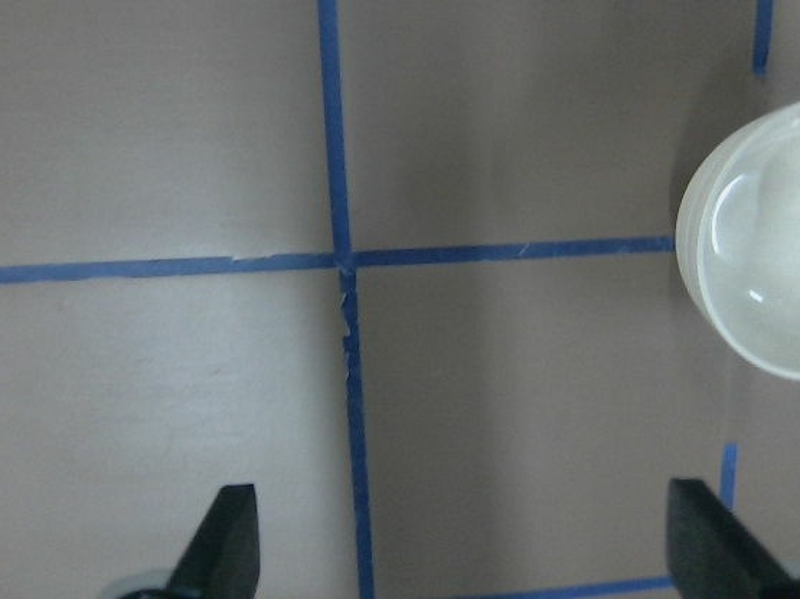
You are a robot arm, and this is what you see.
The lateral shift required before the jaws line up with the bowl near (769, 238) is 20.1 centimetres right.
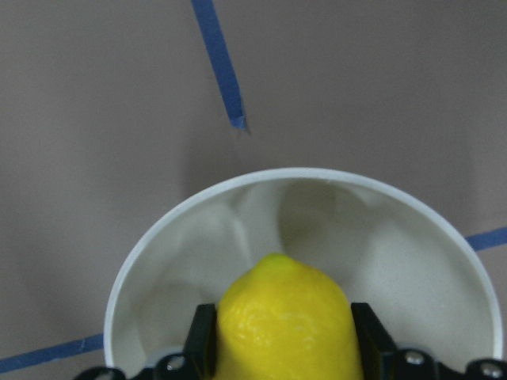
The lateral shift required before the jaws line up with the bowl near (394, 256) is 6.2 centimetres right.
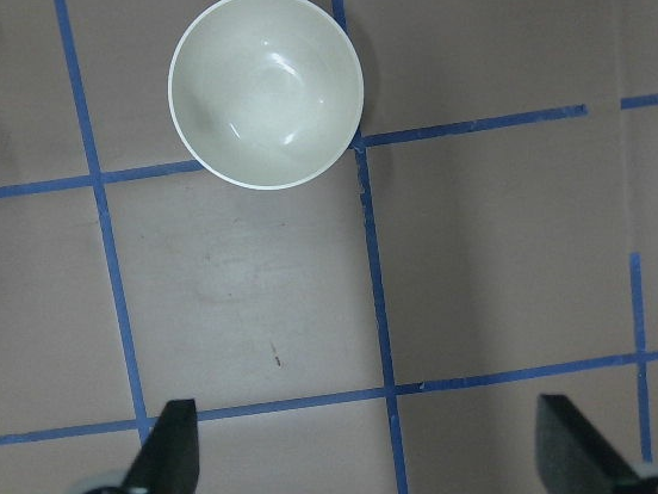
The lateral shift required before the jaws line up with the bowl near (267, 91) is 6.3 centimetres left.
